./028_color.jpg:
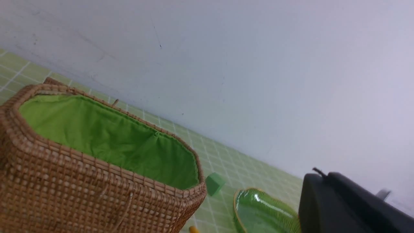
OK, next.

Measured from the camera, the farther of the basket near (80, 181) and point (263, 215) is point (263, 215).
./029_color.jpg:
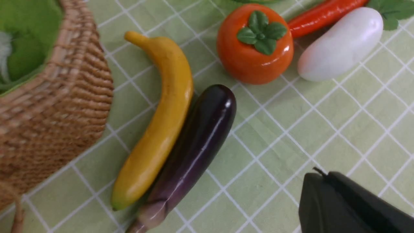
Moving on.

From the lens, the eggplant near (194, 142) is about 10.8 in away.
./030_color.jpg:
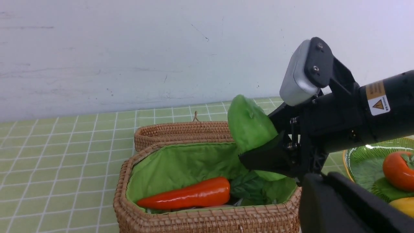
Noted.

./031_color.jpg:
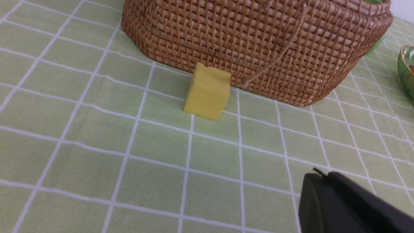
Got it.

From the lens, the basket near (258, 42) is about 10.9 in away.
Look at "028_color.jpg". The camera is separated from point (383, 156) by 43.7 in.
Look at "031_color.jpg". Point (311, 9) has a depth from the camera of 9.9 in.
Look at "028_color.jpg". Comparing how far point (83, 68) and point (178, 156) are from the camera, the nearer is point (178, 156).
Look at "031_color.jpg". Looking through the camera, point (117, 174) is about 8.0 in away.
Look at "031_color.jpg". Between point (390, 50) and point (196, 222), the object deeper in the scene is point (390, 50).
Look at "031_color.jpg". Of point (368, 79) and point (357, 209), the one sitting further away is point (368, 79).
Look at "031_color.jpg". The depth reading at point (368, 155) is 13.4 in.
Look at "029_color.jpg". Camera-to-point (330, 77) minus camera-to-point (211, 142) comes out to 1.8 in.
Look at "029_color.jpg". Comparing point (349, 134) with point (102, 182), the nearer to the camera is point (102, 182).
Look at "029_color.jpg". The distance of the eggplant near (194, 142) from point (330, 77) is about 6.7 in.
